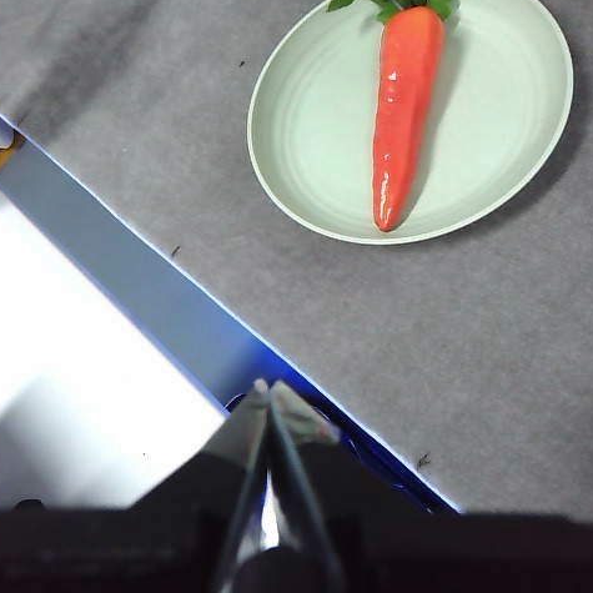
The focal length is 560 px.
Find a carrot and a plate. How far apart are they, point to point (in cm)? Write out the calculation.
Carrot: pixel (412, 43), depth ≈ 34.3 cm
Plate: pixel (501, 106), depth ≈ 34.9 cm
Offset across the image ≈ 6.7 cm
Depth offset = 34.9 - 34.3 = 0.6 cm
Total distance = √(offset across the image² + depth offset²) = √(6.7² + 0.6²) = 6.7 cm
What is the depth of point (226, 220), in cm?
39.8
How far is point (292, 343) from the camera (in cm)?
35.3
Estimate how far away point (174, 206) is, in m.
0.416
